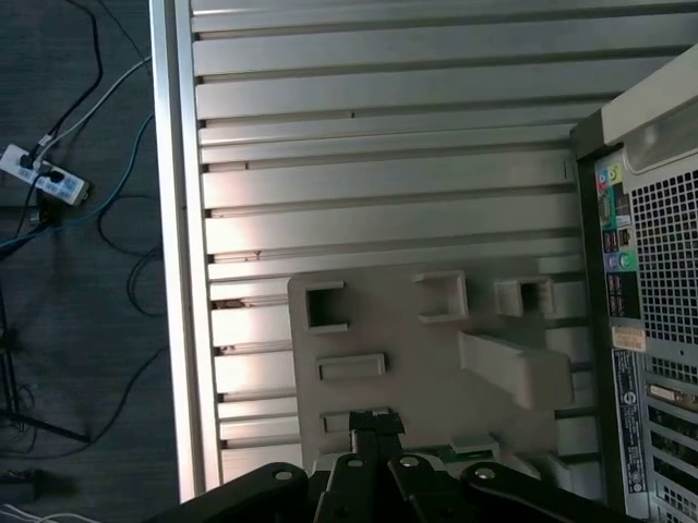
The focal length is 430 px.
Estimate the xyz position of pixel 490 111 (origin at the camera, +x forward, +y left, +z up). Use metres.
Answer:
(0.384, -0.128, 0.140)

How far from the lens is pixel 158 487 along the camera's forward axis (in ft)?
3.871

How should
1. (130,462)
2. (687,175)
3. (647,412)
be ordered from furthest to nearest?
(130,462) → (647,412) → (687,175)

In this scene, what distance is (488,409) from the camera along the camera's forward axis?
0.366 meters

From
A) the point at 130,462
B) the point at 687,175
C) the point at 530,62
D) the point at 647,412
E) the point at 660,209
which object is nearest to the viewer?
the point at 687,175

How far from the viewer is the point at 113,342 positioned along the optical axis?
118.8cm

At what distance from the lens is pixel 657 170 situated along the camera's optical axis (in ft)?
0.970

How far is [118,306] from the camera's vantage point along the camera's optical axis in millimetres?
1191

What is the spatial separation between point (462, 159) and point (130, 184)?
3.612ft

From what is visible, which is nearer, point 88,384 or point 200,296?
point 200,296

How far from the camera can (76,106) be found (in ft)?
3.985

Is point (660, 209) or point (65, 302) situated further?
point (65, 302)

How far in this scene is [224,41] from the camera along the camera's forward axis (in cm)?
37.9

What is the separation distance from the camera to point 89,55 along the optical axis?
1226 mm

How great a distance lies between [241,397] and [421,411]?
0.507 ft

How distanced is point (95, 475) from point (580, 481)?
1.265 m

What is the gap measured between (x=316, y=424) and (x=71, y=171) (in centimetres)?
119.9

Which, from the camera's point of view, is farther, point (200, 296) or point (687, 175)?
point (200, 296)

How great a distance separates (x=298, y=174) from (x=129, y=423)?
3.624 feet

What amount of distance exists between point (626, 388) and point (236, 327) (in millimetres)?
332

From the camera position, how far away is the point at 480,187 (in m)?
0.380

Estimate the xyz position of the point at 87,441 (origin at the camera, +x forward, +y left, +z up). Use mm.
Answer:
(1177, 714, -480)

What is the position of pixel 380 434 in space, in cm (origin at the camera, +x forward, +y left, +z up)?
(14.4, -1.1, -5.6)
